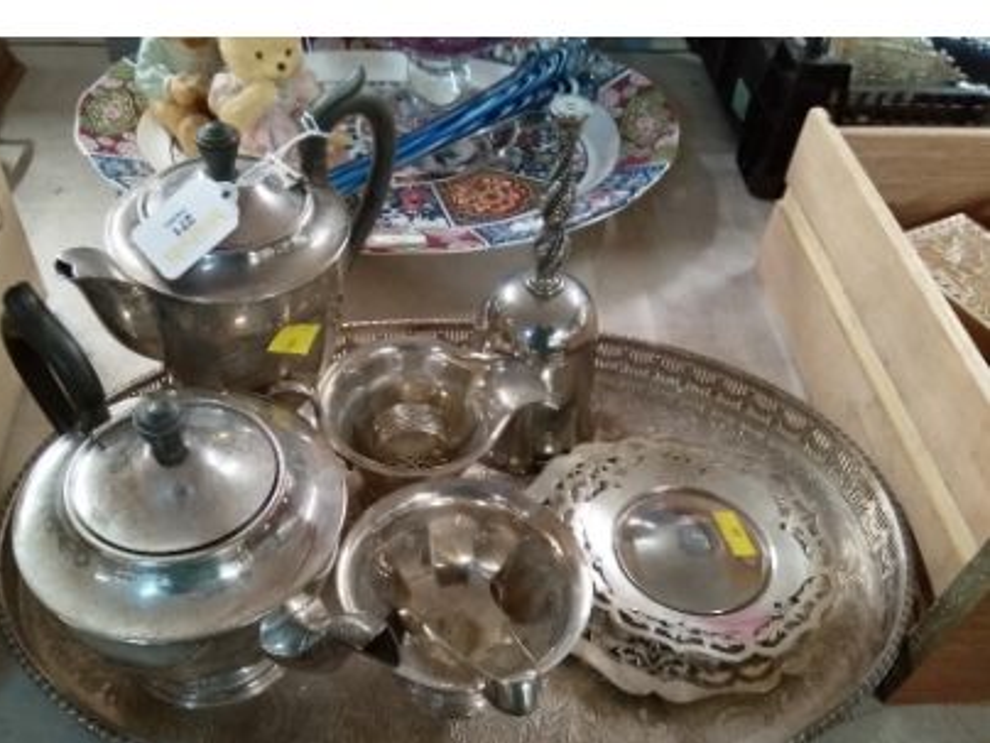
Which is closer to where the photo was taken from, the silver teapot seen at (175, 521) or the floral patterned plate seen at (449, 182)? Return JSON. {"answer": "silver teapot"}
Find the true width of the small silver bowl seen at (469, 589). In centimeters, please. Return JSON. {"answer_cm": 11.6}
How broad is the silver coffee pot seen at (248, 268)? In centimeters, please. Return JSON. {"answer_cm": 17.6}
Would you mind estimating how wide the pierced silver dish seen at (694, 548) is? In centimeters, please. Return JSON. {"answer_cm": 17.4}
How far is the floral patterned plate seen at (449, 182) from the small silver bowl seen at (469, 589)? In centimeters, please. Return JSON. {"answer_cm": 39.8}
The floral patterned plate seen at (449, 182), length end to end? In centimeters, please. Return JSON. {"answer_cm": 44.5}
